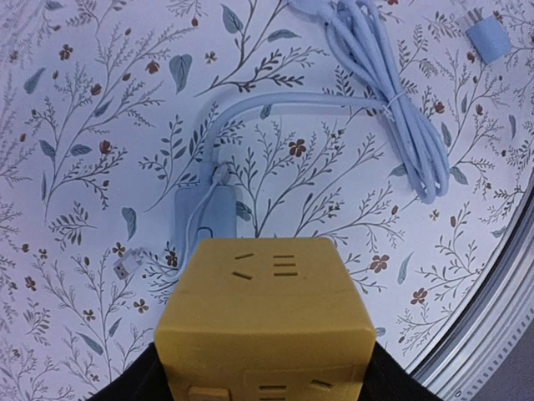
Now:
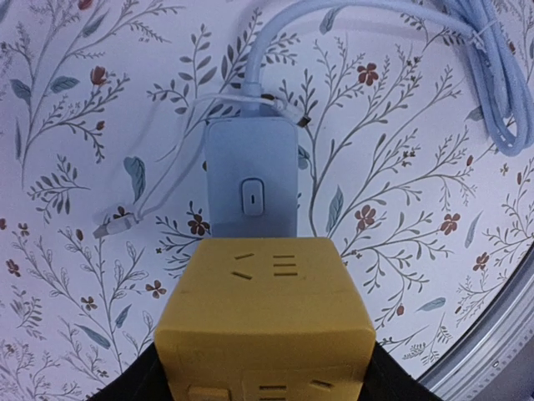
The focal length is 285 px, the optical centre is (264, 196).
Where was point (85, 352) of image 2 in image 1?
[82, 358]
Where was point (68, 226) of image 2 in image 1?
[79, 254]
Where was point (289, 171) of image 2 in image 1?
[229, 224]
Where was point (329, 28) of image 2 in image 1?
[268, 115]
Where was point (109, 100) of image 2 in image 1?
[113, 166]
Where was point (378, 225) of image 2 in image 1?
hidden
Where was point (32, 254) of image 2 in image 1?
[47, 273]
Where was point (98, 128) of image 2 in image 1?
[104, 185]
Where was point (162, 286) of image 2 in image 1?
[145, 304]
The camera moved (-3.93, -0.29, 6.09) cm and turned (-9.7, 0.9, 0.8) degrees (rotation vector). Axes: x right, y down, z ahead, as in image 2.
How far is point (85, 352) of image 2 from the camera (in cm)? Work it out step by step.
Same point in image 1: (82, 358)
Lens distortion: too large to triangulate
Estimated depth ~ 19.3 cm
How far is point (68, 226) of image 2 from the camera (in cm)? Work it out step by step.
Same point in image 1: (79, 254)
Lens distortion: too large to triangulate
Estimated depth ~ 16.3 cm
